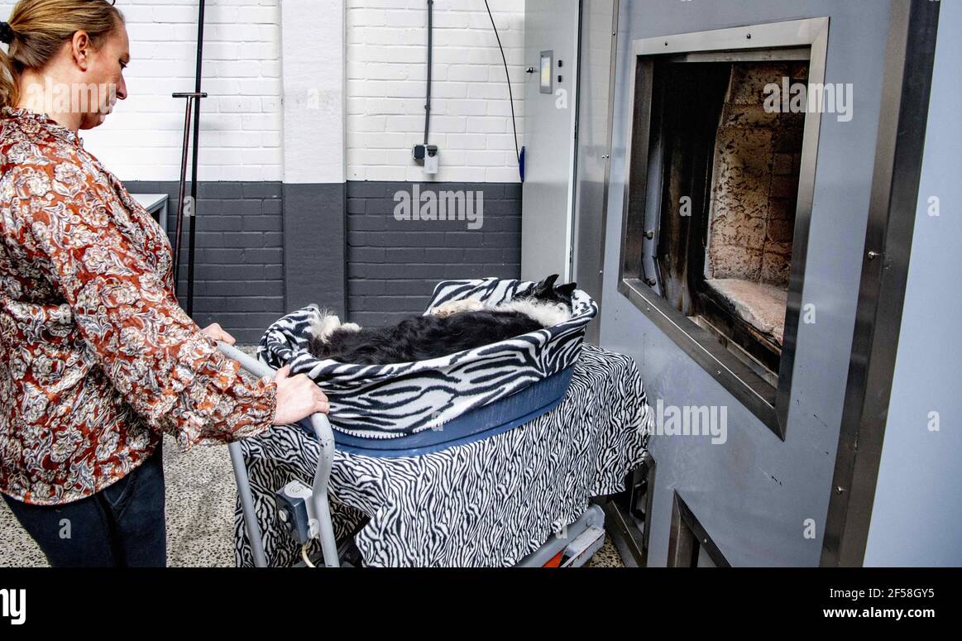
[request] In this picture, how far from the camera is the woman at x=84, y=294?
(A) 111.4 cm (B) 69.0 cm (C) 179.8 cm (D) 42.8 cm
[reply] C
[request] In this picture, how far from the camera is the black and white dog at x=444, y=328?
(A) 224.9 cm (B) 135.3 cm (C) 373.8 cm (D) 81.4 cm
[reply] A
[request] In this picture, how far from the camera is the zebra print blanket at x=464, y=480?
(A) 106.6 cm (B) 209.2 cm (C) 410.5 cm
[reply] B
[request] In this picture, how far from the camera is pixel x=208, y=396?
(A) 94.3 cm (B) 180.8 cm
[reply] B
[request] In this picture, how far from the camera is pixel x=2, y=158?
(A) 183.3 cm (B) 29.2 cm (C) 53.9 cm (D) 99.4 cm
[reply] A
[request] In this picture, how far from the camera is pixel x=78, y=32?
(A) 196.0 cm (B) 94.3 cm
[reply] A
